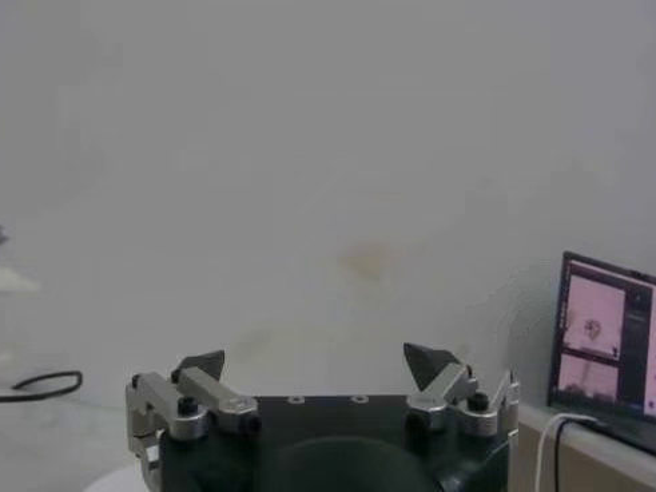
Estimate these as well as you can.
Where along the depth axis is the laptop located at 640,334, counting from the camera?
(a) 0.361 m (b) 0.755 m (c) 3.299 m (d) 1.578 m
b
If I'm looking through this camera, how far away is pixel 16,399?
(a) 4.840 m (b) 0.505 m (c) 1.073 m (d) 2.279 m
b
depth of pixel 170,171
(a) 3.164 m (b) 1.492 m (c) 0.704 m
c
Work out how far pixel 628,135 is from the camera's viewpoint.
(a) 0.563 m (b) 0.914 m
b
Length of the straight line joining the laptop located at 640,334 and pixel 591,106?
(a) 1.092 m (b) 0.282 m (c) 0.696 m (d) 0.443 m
d
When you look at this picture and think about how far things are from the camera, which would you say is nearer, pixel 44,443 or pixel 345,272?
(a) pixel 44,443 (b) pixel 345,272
a
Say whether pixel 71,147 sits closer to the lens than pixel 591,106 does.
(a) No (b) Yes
b
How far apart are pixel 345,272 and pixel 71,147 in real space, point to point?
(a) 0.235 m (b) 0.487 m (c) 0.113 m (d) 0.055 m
b
